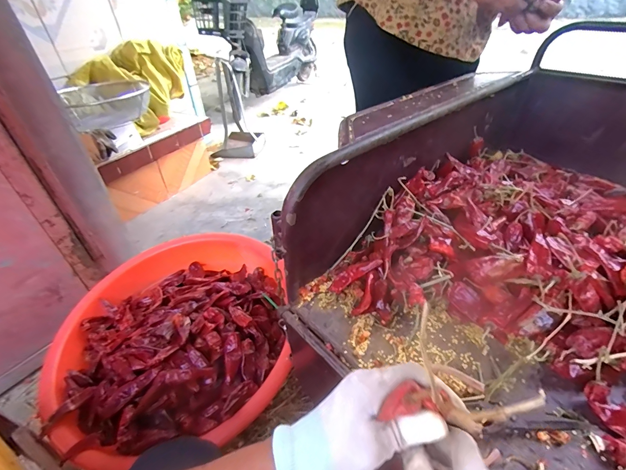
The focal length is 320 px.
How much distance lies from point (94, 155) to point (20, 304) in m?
0.53

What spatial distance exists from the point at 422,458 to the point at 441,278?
11.19 inches

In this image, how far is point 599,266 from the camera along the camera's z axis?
419mm

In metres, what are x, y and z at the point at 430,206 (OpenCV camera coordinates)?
(0.210, -0.051, 0.568)

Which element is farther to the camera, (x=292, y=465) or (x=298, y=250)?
(x=298, y=250)

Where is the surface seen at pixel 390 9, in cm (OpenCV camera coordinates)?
(15.5, -44.5, 63.1)

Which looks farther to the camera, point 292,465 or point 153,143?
point 153,143

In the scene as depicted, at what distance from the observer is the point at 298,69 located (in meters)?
2.53

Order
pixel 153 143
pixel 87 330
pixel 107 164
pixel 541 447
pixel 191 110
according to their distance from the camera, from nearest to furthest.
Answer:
pixel 541 447
pixel 87 330
pixel 107 164
pixel 153 143
pixel 191 110

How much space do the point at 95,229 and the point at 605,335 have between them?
3.851ft

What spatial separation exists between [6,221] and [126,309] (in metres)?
0.32

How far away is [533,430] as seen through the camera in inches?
13.53

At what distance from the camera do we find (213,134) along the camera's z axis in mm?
1972

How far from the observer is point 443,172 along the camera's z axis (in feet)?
2.11

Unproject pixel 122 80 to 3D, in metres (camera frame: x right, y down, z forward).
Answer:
(-0.709, -0.575, 1.186)

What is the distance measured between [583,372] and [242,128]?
74.28 inches

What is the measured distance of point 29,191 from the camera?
72.8cm

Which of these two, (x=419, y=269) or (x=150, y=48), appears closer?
(x=419, y=269)

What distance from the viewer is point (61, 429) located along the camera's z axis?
0.59 meters

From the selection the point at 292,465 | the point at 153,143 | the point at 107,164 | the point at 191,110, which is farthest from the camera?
the point at 191,110

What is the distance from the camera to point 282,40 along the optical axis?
2.39 m

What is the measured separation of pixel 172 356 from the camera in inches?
25.30

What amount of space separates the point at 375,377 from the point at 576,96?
0.83m
